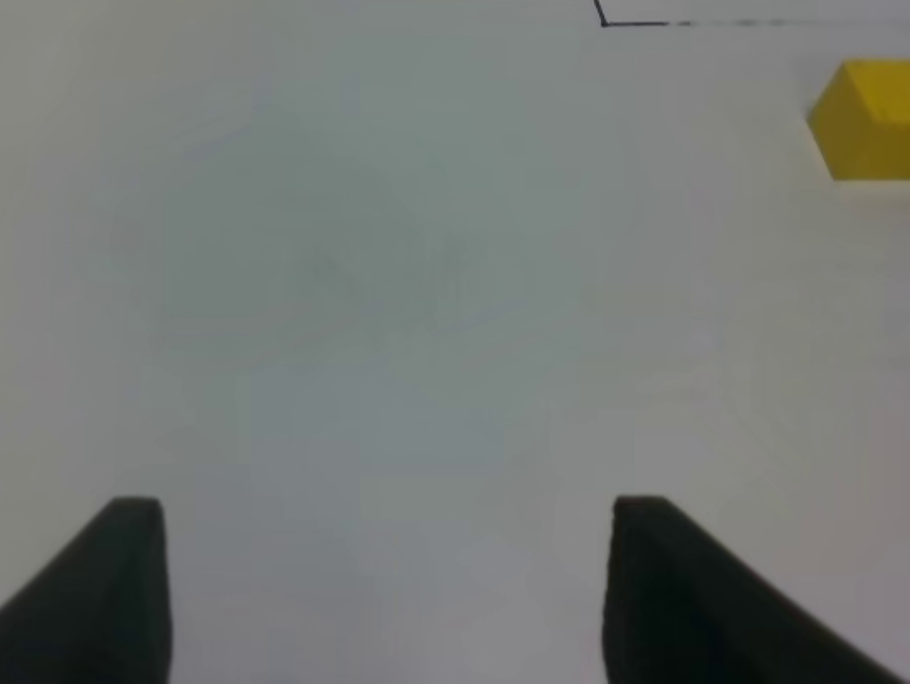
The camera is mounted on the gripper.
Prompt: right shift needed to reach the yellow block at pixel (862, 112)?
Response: yes

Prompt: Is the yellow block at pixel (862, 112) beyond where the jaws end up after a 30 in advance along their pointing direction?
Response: no

